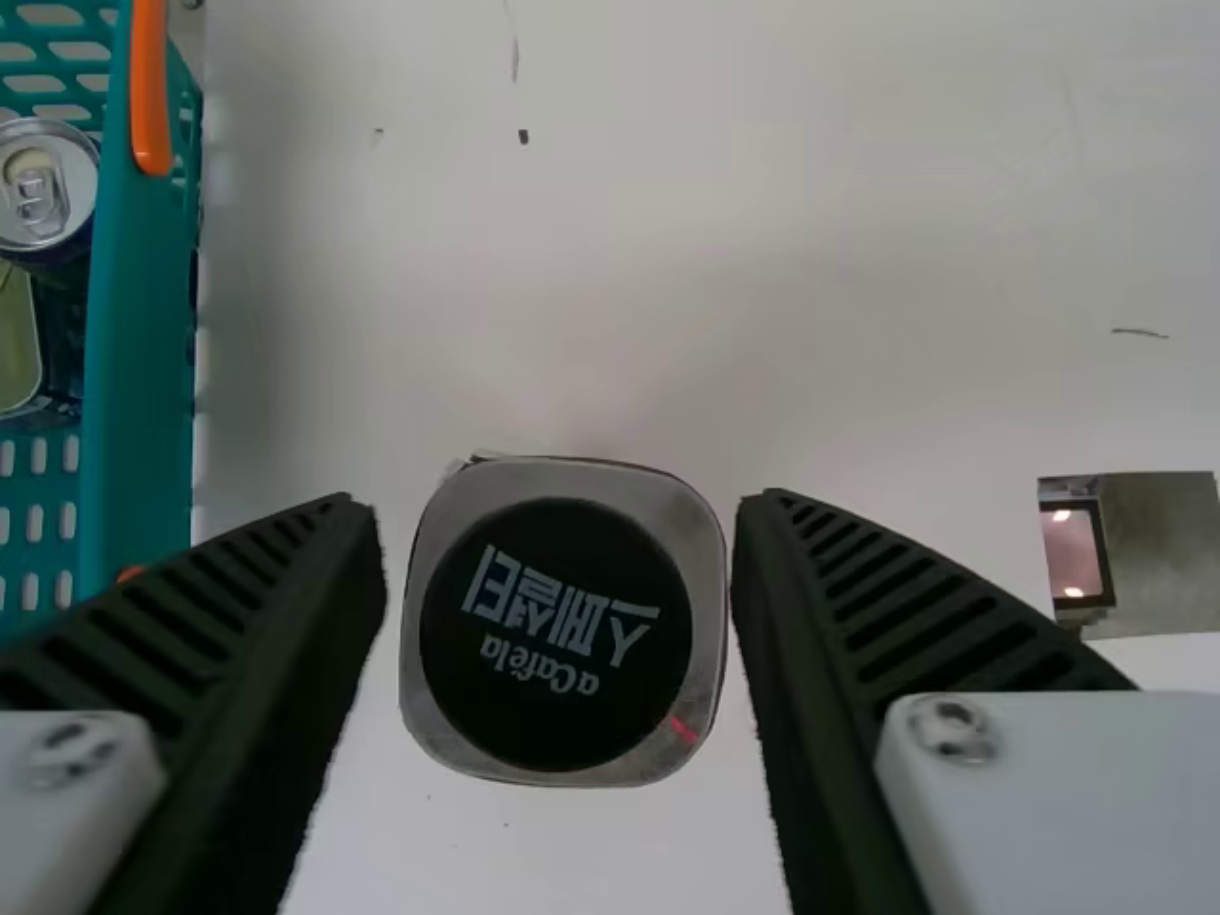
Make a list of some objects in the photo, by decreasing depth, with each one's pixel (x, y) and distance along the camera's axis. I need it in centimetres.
- black and silver canister: [48, 168], 28.0 cm
- teal plastic basket: [109, 492], 20.9 cm

